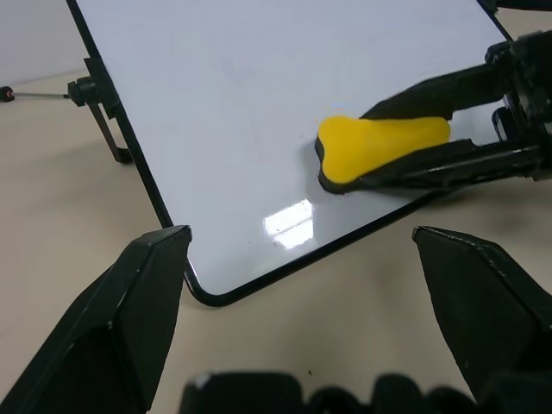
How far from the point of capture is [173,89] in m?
0.184

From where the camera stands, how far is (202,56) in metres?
0.194

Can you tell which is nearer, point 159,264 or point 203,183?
point 159,264

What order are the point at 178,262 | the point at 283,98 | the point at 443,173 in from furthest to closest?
1. the point at 283,98
2. the point at 443,173
3. the point at 178,262

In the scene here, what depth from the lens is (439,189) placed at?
0.535 feet

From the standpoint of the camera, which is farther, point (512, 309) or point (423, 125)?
point (423, 125)

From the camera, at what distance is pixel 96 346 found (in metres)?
0.059

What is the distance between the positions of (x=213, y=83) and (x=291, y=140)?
0.178 ft

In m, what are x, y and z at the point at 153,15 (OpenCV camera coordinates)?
(-0.071, -0.113, 0.196)

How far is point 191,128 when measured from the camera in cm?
17.8

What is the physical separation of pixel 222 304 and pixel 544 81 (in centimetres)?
17.1

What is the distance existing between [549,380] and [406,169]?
11.7 cm

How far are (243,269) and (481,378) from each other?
0.349ft

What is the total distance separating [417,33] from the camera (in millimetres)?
234

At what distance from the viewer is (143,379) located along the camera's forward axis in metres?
0.068

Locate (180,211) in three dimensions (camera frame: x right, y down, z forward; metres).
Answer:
(-0.046, 0.001, 0.164)

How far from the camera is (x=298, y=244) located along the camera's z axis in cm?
16.8

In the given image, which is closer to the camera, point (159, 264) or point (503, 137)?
point (159, 264)

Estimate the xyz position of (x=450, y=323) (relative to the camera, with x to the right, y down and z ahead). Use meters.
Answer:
(0.044, 0.029, 0.084)

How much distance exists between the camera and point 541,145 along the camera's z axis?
146 millimetres

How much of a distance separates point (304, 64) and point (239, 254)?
4.85 inches

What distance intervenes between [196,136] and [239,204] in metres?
0.043

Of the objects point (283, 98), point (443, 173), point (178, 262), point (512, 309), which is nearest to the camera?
point (512, 309)
